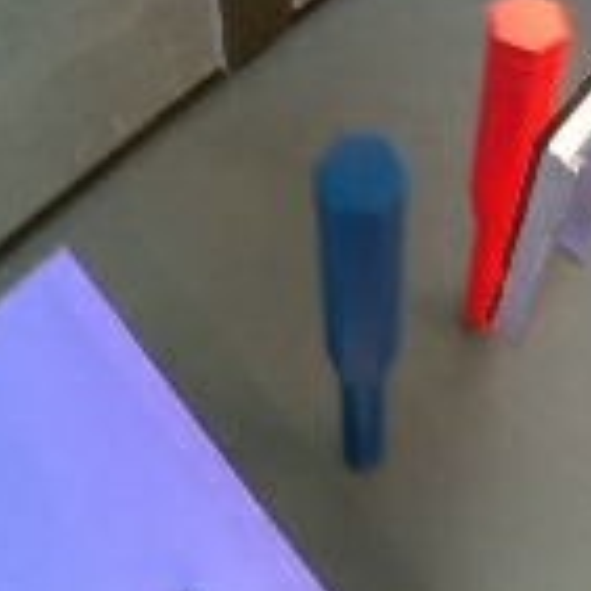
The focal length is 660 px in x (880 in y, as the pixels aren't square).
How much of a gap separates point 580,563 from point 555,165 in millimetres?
137

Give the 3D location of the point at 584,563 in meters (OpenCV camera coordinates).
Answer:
(0.093, 0.065, 0.205)

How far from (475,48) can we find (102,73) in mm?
186

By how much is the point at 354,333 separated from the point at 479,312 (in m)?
0.088

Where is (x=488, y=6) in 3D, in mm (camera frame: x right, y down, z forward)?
(106, -119, 352)

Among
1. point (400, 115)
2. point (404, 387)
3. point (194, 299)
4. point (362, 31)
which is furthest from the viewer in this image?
point (362, 31)

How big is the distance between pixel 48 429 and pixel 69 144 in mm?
145

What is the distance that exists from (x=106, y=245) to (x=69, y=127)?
0.046m

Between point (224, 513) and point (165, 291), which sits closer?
point (224, 513)

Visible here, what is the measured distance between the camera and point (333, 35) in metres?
0.351

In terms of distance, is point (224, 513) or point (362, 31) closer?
point (224, 513)

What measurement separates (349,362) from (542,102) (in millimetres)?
79

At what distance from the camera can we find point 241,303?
270mm

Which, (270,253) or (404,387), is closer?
(404,387)

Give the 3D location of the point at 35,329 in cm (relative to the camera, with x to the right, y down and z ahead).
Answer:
(-7.8, 0.8, 20.2)

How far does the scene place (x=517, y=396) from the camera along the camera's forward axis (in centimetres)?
23.6

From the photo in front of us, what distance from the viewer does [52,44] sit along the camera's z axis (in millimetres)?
298

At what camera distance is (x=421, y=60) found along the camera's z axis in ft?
1.097

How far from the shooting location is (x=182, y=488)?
172mm

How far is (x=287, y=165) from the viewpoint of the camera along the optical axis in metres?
0.306

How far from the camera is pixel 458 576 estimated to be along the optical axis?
20.8 cm

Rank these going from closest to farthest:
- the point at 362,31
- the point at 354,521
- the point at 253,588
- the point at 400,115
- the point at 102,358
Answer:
the point at 253,588 < the point at 102,358 < the point at 354,521 < the point at 400,115 < the point at 362,31

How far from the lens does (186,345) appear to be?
26.2 cm
